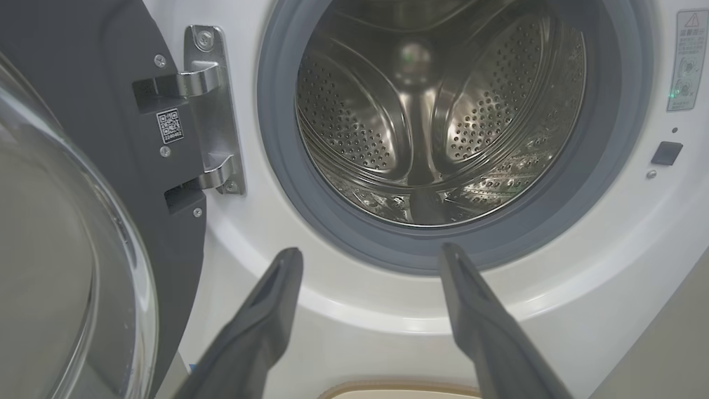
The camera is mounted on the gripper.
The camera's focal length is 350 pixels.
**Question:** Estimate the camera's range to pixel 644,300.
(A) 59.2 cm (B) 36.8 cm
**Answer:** B

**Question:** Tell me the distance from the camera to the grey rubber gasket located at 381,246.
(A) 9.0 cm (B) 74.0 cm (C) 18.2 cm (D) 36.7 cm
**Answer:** D

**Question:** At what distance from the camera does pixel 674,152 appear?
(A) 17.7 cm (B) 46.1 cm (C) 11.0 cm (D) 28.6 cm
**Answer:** D

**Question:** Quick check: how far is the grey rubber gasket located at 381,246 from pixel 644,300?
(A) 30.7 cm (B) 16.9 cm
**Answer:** A

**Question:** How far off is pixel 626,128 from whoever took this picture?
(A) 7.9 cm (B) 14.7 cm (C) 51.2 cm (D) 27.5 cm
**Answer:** D

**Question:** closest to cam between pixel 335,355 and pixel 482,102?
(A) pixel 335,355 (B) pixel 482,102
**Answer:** A

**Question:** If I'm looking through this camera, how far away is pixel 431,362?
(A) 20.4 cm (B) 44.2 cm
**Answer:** B

